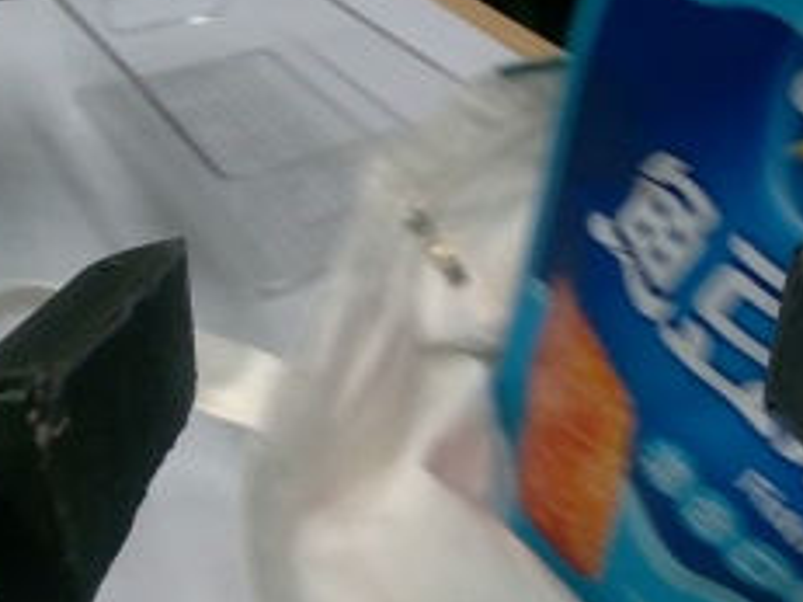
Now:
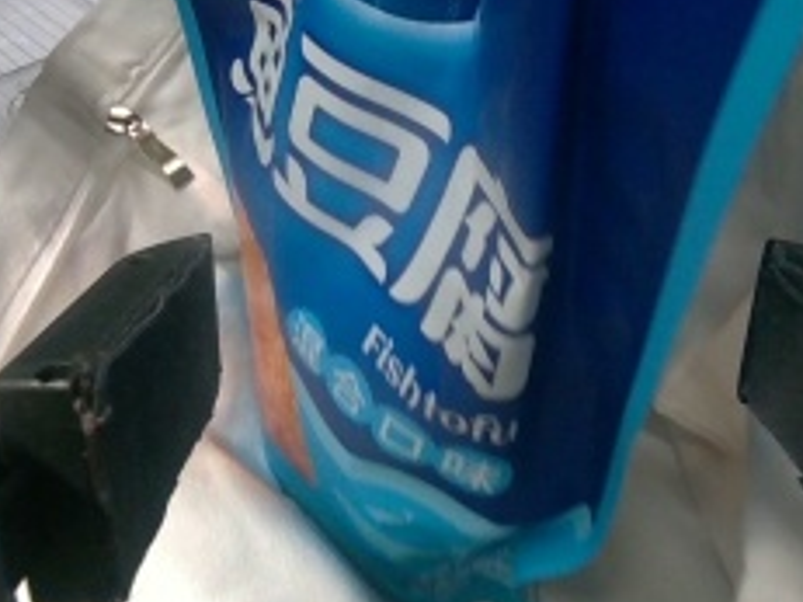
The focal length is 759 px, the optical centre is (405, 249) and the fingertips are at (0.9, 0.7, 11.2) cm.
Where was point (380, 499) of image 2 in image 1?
out of view
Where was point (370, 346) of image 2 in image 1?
[743, 484]
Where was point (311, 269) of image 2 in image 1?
[690, 412]
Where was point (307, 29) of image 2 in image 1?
[739, 231]
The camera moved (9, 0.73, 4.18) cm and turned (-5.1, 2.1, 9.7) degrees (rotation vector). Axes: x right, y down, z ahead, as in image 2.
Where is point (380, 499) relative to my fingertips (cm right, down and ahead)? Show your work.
Match in image 1: out of view, so can't triangulate
Depth by eye ≈ 16.4 cm
Right of the camera = (x - centre x) × depth / focal length = (380 - 405) × 16.4 / 759 = -0.5 cm
Down from the camera = (y - centre y) × depth / focal length = (499 - 249) × 16.4 / 759 = 5.4 cm
From the fingertips = (right, down, depth) - fingertips = (-0.5, 5.4, 16.4) - (0.9, 0.7, 11.2) = (-1.4, 4.7, 5.2) cm
Between the fingers? no
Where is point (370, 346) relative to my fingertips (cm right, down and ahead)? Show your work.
Match in image 1: (743, 484)
Lens distortion: small
Without the rotation = (743, 484) rotated by (5.1, -2.1, -9.7) degrees = (732, 354)
Disparity in x = 732 - 370 = 362 px
Pixels from centre = 732 - 405 = 327 px
Depth = (focal length × move right - pixels from centre × move ahead) / disparity = (759 × 9 - 327 × 4.18) / 362 = (6831 - 1366.86) / 362 = 5464.14 / 362 = 15.1 cm
Right of the camera = (x - centre x) × depth / focal length = (370 - 405) × 15.1 / 759 = -0.7 cm
Down from the camera = (y - centre y) × depth / focal length = (346 - 249) × 15.1 / 759 = 1.9 cm
From the fingertips = (right, down, depth) - fingertips = (-0.7, 1.9, 15.1) - (0.9, 0.7, 11.2) = (-1.6, 1.2, 3.9) cm
Between the fingers? no
